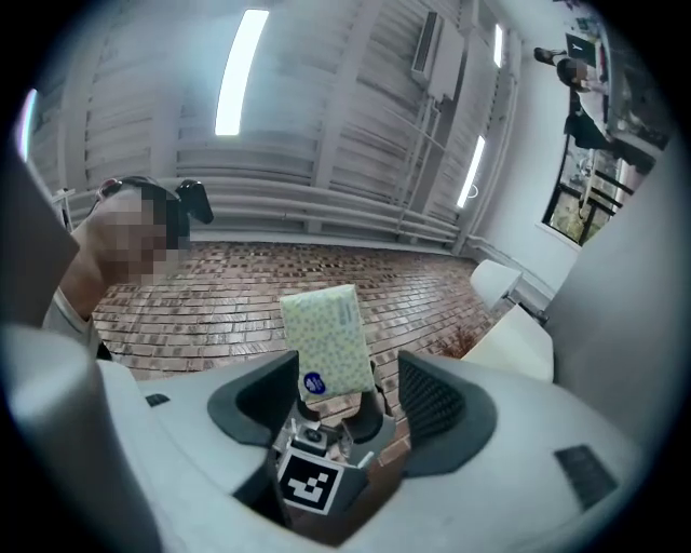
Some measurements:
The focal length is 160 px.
> please estimate depth for the spot at (354,355)
Tell me briefly.
167 mm or so.
> Looking at this photo, what's the depth of the spot at (419,175)? Answer in a sentence.
Its depth is about 1931 mm.
> What distance separates the spot at (418,338) from the camera? Answer in a sentence.
That's 872 mm.
